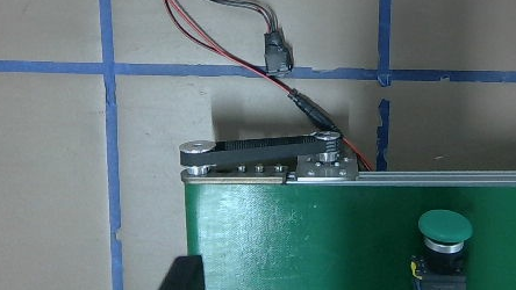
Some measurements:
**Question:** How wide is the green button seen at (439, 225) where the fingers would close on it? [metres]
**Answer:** 0.025

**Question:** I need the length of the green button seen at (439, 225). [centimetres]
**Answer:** 4.0

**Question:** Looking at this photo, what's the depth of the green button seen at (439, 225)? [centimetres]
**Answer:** 40.3

